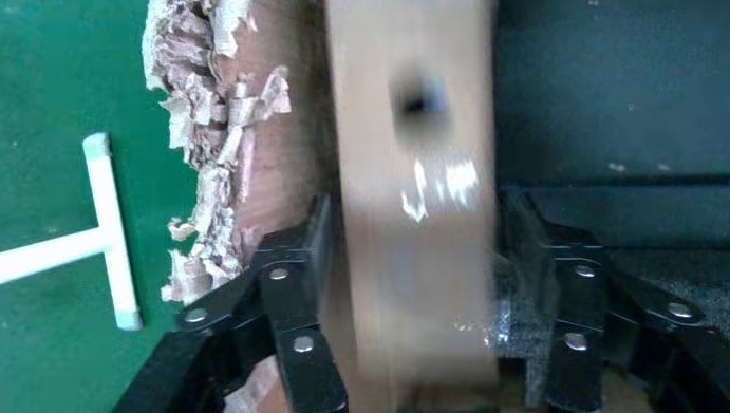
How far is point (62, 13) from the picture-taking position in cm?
36.5

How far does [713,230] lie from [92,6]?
1.528 ft

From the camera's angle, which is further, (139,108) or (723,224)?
(139,108)

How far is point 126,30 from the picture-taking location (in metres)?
0.35

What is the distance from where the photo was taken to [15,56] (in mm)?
389

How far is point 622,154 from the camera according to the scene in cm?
30.4

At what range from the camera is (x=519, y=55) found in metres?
0.31

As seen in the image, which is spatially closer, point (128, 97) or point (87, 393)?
point (128, 97)

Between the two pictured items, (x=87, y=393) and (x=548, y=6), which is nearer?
(x=548, y=6)

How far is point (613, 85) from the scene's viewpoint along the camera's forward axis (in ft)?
0.98

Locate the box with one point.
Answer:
[413,152]

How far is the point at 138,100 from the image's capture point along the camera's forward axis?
1.200 ft

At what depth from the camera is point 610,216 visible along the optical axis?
29.5cm

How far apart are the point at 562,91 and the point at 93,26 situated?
35.2 centimetres

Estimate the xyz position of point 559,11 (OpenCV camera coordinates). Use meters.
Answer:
(0.130, -0.131, 0.296)

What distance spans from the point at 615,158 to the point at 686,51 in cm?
8.0

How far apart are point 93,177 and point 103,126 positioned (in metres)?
0.05

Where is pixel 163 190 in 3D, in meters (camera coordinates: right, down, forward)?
(-0.163, -0.013, 0.382)
